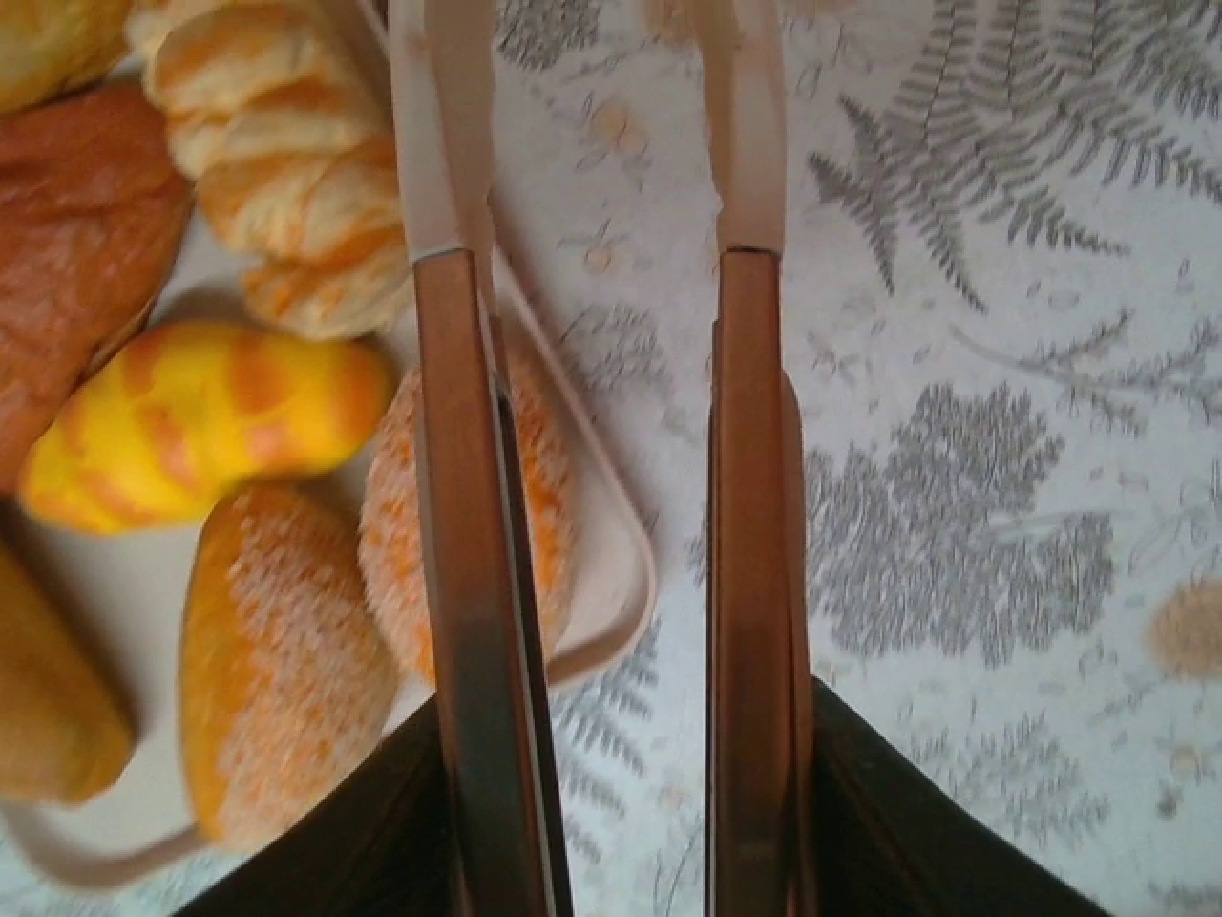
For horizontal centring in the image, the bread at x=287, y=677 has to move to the right.
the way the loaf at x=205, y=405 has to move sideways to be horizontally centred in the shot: right.
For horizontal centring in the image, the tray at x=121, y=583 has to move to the right.
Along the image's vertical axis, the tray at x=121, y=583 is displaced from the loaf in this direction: down.
